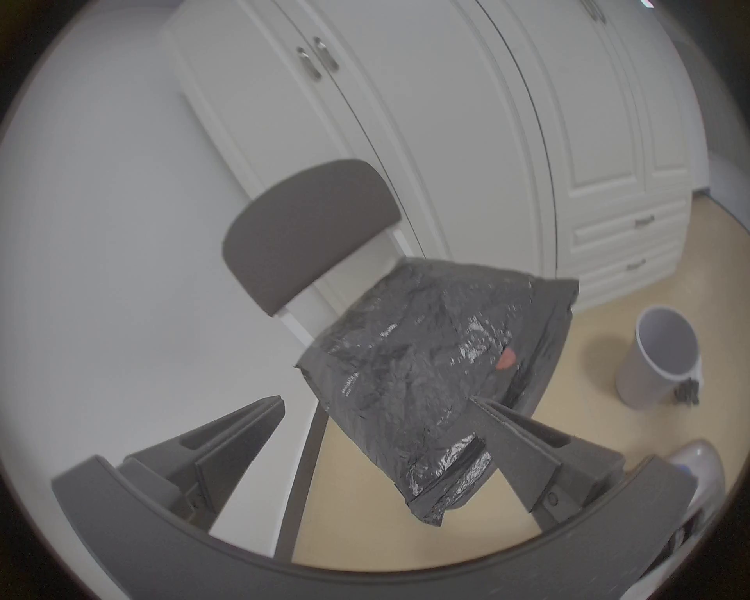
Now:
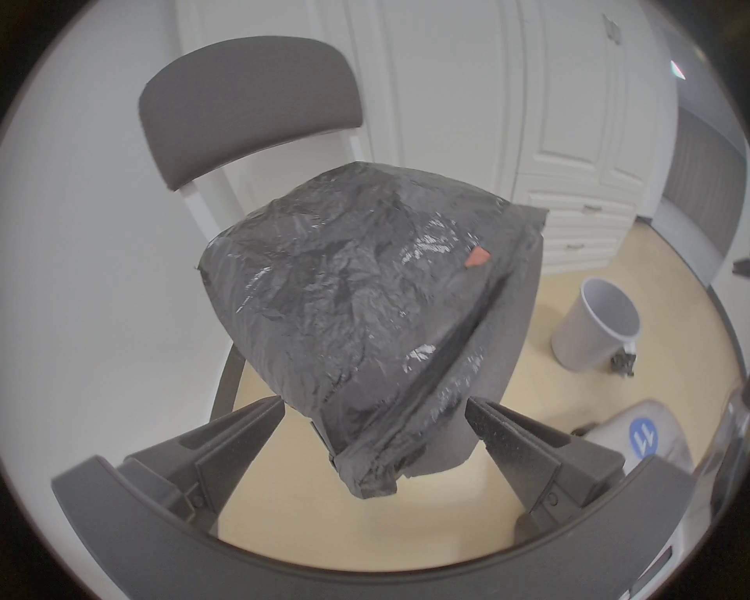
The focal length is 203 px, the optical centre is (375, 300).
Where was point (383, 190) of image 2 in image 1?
[430, 295]
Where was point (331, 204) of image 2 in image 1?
[391, 314]
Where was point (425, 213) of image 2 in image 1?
[465, 316]
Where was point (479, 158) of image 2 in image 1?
[517, 214]
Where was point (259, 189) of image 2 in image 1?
[332, 275]
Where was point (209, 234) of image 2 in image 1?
[305, 341]
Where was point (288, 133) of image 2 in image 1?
[348, 253]
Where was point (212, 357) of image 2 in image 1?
[306, 406]
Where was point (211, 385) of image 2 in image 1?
[305, 429]
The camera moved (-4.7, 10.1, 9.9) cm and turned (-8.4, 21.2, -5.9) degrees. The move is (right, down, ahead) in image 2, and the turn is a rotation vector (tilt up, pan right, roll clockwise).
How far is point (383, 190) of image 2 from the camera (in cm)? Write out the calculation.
Same point in image 1: (430, 295)
Lens distortion: too large to triangulate
Estimated depth: about 27.5 cm
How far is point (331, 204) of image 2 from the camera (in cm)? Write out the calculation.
Same point in image 1: (391, 314)
Lens distortion: too large to triangulate
Estimated depth: about 26.3 cm
